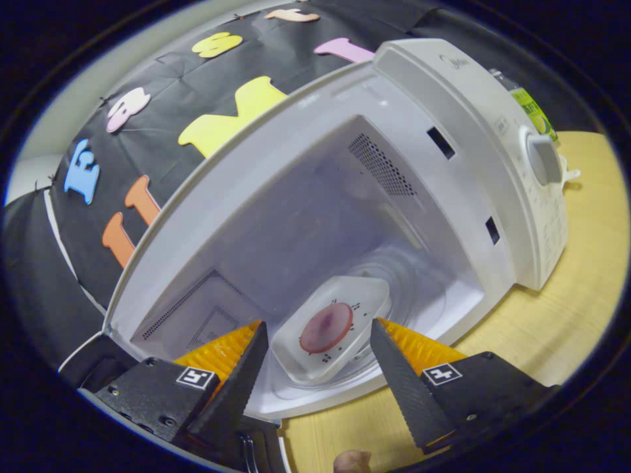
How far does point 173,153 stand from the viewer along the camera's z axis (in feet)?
1.453

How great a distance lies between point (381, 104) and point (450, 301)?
180 millimetres

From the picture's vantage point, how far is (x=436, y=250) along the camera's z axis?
166 mm

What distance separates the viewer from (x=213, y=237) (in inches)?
4.07

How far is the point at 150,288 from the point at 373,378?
0.198 metres

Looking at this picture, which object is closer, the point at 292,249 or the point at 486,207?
the point at 486,207

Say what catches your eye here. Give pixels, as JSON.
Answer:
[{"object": "white square dish", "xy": [288, 351]}]

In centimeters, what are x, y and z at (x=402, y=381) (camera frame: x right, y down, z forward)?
(4.2, 7.8, 7.1)

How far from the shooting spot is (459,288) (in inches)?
6.02

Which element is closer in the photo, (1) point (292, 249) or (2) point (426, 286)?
(2) point (426, 286)

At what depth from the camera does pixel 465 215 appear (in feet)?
0.356

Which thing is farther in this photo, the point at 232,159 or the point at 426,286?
the point at 426,286

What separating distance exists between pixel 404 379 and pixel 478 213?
0.121 m

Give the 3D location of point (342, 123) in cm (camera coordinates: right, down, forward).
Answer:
(1.4, -6.5, 9.2)

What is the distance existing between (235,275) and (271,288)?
7.2 cm

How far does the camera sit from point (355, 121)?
0.097 m

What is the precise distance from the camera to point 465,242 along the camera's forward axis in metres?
0.114

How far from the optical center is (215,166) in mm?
93
